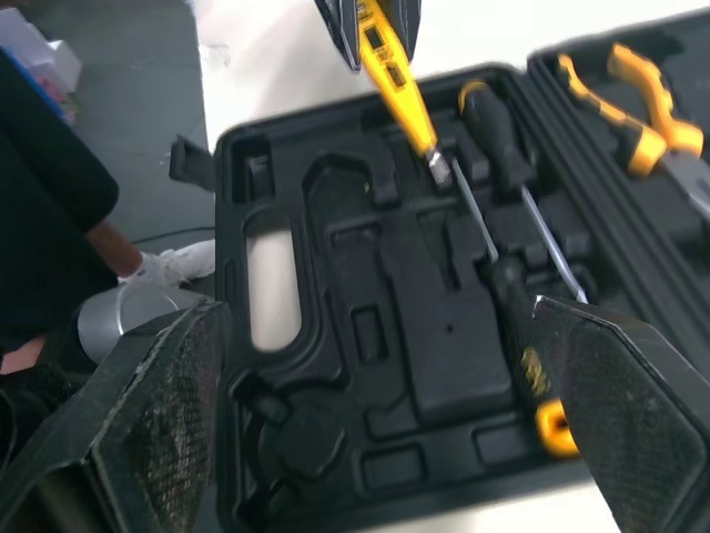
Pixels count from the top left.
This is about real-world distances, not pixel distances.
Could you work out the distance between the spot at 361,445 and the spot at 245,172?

about 6.9 inches

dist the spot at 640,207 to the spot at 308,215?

about 6.4 inches

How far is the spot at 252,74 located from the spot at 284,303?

about 8.9 inches

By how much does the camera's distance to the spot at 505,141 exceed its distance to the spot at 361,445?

about 2.0 inches

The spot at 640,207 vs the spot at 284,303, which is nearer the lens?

the spot at 640,207

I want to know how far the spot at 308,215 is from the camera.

about 9.4 inches

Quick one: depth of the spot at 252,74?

about 14.3 inches

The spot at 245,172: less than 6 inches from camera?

no

